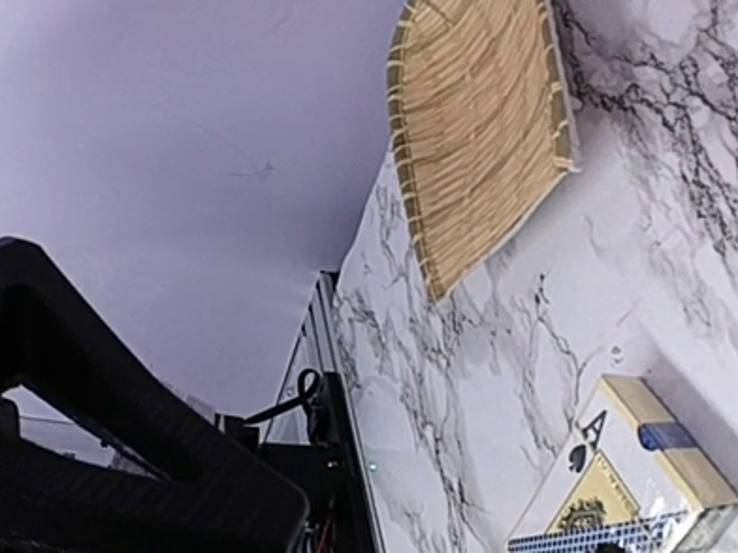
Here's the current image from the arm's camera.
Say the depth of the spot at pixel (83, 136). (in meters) Estimated at 0.501 meters.
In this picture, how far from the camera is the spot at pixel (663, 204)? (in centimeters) Roughly 22.1 centimeters from the viewpoint.
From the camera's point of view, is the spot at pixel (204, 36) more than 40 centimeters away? yep
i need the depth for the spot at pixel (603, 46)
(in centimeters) It's roughly 26.3 centimeters from the lens.
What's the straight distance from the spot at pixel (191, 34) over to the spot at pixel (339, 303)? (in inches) 10.3 inches or so.
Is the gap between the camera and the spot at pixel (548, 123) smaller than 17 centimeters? nope
